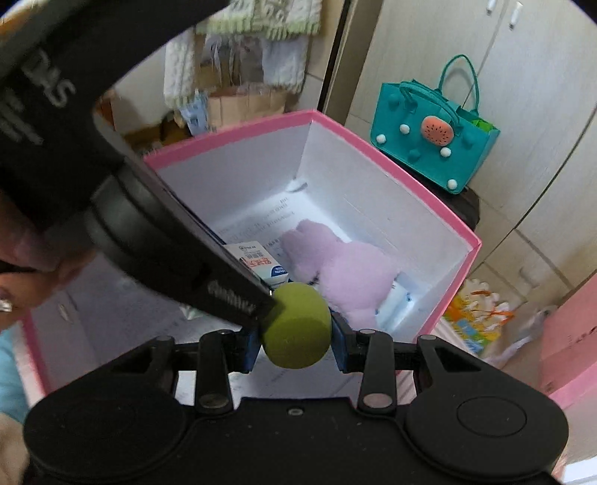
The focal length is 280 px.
Measure the green egg-shaped sponge for me, longest side. Don't use digits.
four centimetres
To grasp the green egg-shaped sponge, what opening width is needed? Don't use digits.
three centimetres
Between the green egg-shaped sponge and the teal bag, which is at greater depth?
the teal bag
Kindly provide the distance between the green egg-shaped sponge at (297, 337) and the teal bag at (407, 103). Don't use digits.
sixty-seven centimetres
